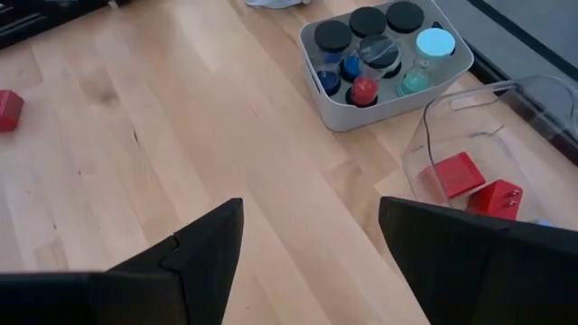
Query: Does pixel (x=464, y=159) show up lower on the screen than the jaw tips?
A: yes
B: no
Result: B
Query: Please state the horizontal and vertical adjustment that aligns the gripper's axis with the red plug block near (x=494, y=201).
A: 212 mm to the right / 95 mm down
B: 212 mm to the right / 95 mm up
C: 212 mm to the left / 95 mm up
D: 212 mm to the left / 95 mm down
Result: A
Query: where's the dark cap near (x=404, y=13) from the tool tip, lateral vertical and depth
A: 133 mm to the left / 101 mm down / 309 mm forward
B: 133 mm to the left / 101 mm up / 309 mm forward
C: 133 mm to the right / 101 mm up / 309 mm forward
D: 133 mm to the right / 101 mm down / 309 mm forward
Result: C
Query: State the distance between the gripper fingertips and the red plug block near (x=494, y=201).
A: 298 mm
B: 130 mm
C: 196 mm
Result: A
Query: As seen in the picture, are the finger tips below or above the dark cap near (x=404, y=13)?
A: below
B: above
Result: A
